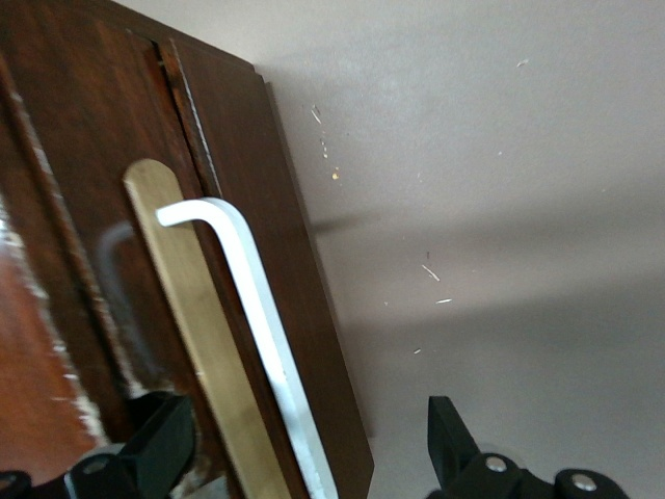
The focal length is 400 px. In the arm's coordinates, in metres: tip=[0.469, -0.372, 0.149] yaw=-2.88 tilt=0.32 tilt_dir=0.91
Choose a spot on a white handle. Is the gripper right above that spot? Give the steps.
White handle: at (220, 213)
Going straight down, the gripper lands at: (375, 279)
Error right in the image ≈ -0.035 m
Error up in the image ≈ 0.077 m
Image right, in the arm's axes = (cos(yaw), sin(yaw)) = (cos(-2.88), sin(-2.88)) = (-0.966, -0.259)
Image up, in the arm's axes = (-sin(yaw), cos(yaw)) = (0.259, -0.966)
Move = error right × image right + error up × image up = -0.035 × (-0.966, -0.259) + 0.077 × (0.259, -0.966) = (0.054, -0.065) m
Target = tip + move = (0.469, -0.372) + (0.054, -0.065) = (0.523, -0.437) m
Length of the move = √(0.054² + (-0.065)²) = 0.085 m
Lined up (within 0.02 m)? 0.085 ≥ 0.02, so no
